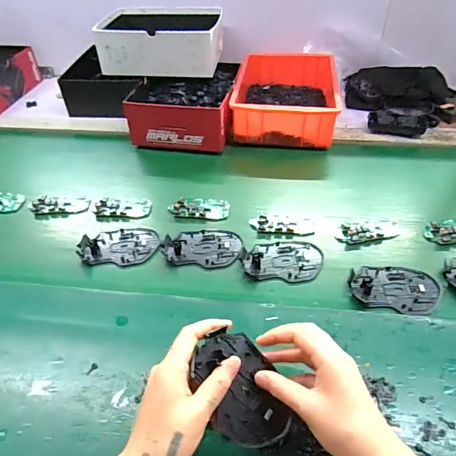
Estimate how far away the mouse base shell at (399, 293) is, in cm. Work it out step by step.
Edges: (347, 280), (439, 297)
True size ≈ 12.4 cm
Size in pixels = sqrt((439 - 347)^2 + (297 - 280)^2) = 94 px
Focal length ≈ 380 px
Depth = focal length * true size / size in pixels = 380 * 12.4 / 94 = 50.1 cm
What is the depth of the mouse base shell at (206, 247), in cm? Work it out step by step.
Edges: (160, 248), (243, 248)
True size ≈ 12.3 cm
Size in pixels = 243 - 160 = 83 px
Depth = focal length * true size / size in pixels = 380 * 12.3 / 83 = 56.3 cm
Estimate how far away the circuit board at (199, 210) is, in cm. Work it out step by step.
Edges: (167, 206), (229, 212)
True size ≈ 10.1 cm
Size in pixels = sqrt((229 - 167)^2 + (212 - 206)^2) = 62 px
Depth = focal length * true size / size in pixels = 380 * 10.1 / 62 = 61.9 cm
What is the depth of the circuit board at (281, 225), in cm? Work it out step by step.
Edges: (248, 222), (315, 228)
True size ≈ 10.4 cm
Size in pixels = sqrt((315 - 248)^2 + (228 - 222)^2) = 67 px
Depth = focal length * true size / size in pixels = 380 * 10.4 / 67 = 59.0 cm
